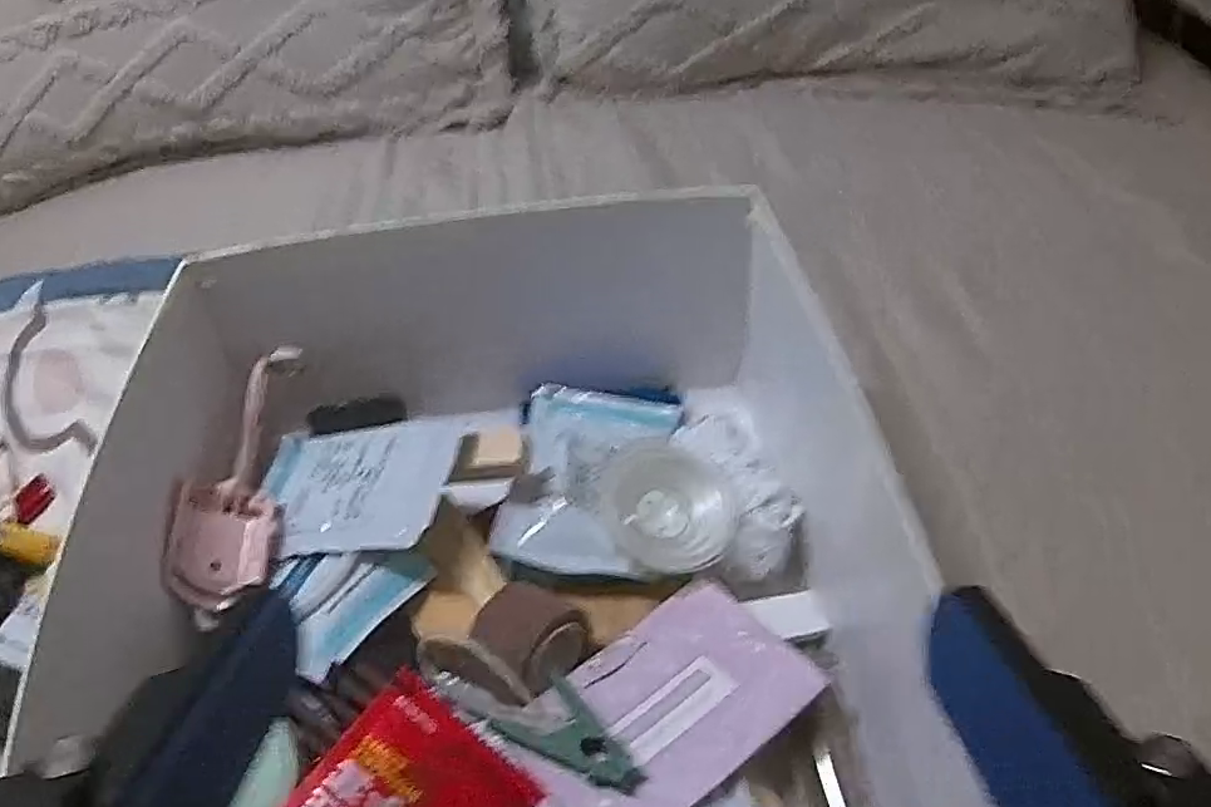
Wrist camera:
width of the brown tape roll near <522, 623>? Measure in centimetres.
approximately 3.7 cm

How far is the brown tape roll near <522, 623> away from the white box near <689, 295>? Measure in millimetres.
approximately 172 mm

